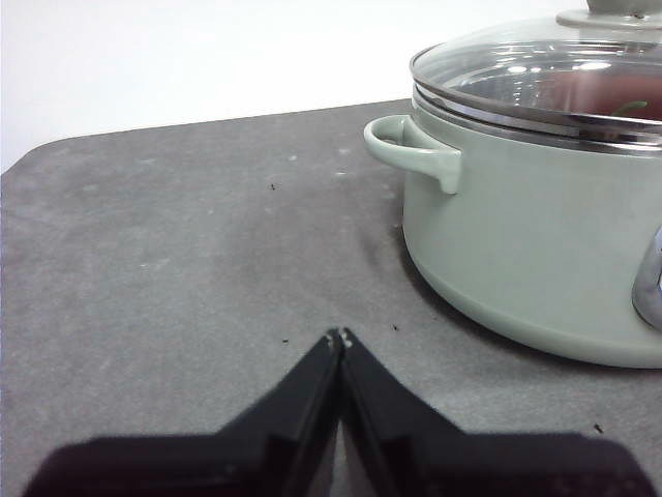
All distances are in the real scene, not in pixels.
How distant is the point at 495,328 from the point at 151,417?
202 mm

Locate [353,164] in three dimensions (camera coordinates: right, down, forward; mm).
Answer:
(17, -101, 555)

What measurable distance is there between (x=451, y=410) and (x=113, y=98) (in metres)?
0.68

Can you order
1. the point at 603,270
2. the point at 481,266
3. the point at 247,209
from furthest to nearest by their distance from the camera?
the point at 247,209, the point at 481,266, the point at 603,270

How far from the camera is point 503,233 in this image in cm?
24.1

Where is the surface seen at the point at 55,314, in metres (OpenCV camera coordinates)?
(-0.209, 0.048, 0.349)

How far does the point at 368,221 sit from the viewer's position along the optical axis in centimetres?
43.7

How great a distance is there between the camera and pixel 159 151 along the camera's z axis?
2.092 feet

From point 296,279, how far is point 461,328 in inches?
5.21

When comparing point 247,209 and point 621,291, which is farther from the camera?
point 247,209

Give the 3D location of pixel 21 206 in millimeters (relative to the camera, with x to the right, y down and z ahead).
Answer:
(-347, -47, 517)

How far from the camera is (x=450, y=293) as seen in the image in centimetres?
28.8

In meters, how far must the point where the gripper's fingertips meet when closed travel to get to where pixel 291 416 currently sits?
0.05

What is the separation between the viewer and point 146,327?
12.95 inches

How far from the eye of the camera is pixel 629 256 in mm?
211

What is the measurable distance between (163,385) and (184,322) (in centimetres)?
5.7

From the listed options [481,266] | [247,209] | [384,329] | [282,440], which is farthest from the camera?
[247,209]

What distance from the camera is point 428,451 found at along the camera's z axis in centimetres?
5.5

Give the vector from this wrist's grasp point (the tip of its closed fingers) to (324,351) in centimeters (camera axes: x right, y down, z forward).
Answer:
(-0.3, -0.2, -2.0)

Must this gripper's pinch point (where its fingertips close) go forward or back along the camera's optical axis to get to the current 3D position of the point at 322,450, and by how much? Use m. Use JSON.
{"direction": "back", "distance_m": 0.032}

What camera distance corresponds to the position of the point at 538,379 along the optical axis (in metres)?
0.27

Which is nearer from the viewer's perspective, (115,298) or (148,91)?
(115,298)

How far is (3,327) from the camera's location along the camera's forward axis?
33.9 centimetres

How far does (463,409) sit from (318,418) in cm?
18.3

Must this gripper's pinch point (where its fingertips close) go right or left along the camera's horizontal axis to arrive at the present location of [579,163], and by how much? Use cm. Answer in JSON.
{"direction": "right", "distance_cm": 10.4}

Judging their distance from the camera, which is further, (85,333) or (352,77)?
(352,77)

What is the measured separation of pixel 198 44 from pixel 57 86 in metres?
0.21
